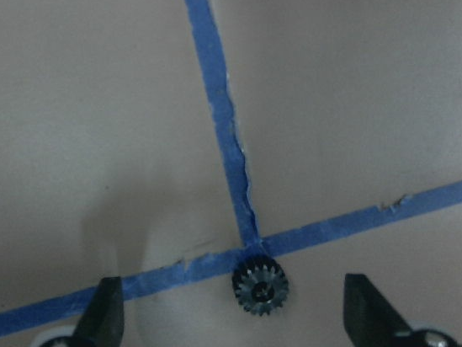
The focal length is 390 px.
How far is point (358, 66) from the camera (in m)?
0.16
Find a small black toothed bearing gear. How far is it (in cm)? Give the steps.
Position in the image: (259, 279)
Endpoints: (244, 261), (275, 308)
Span in the image = sqrt((275 - 244)^2 + (308 - 261)^2) = 56 px
Physical span ≈ 2.3 cm
Distance from the camera = focal length * physical span / span in the image = 390 * 2.3 / 56 = 16.0 cm
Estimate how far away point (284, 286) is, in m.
0.16
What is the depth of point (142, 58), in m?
0.15
